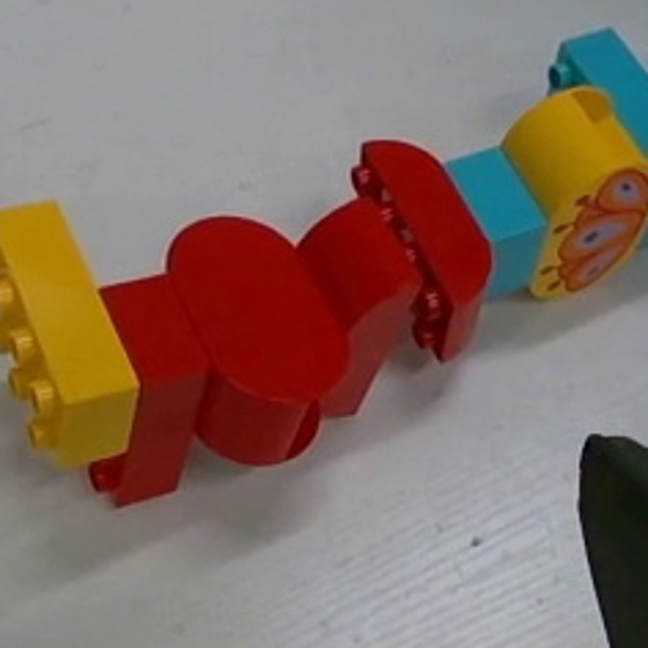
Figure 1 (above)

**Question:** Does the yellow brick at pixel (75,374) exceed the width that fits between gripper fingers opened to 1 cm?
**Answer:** yep

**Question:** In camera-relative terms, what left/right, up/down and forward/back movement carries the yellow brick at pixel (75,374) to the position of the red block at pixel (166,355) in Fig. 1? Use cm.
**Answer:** right by 2.0 cm; up by 0.4 cm; forward by 1.0 cm

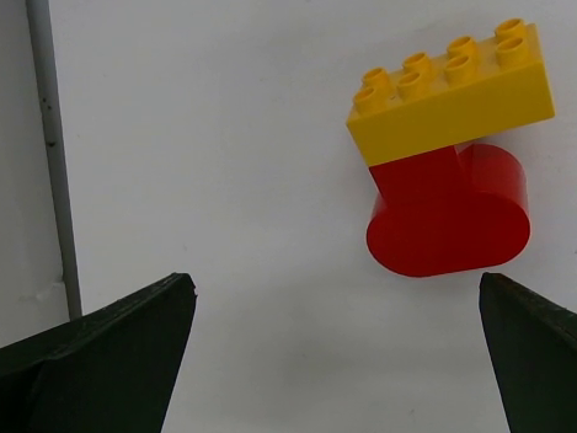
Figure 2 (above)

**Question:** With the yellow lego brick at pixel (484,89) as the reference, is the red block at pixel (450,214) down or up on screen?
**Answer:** down

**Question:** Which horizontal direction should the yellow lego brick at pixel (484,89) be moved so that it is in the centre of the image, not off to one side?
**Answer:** left

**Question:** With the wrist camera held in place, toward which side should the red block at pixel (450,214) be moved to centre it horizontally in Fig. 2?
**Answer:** left

